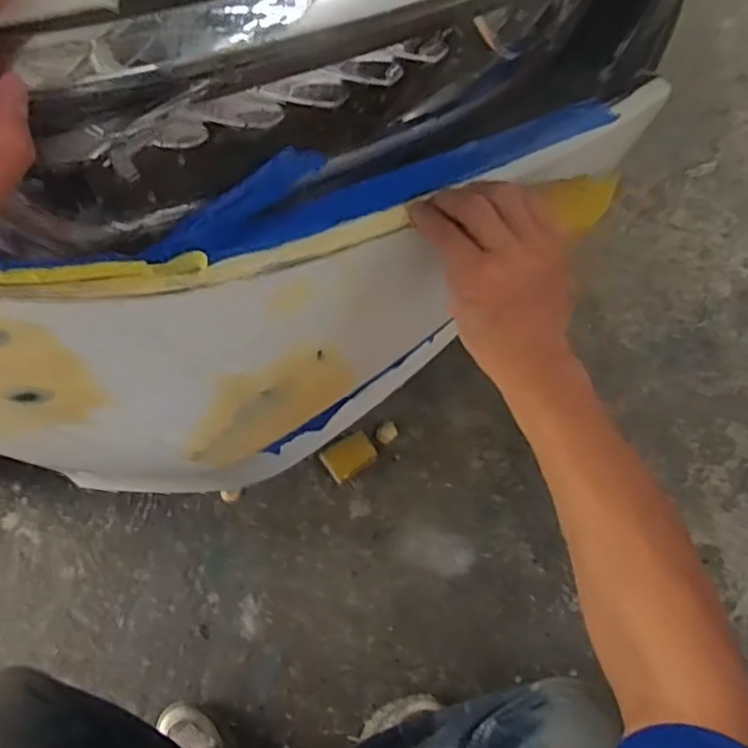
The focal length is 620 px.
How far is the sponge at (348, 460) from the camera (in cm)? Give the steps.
Opposite edges: (327, 471), (372, 442)
Real span ≈ 8.5 cm
Span in pixels = √((372 - 327)² + (471 - 442)²) = 54 px
Distance from the camera = focal length × real span / span in pixels = 620 × 8.5 / 54 = 97.6 cm
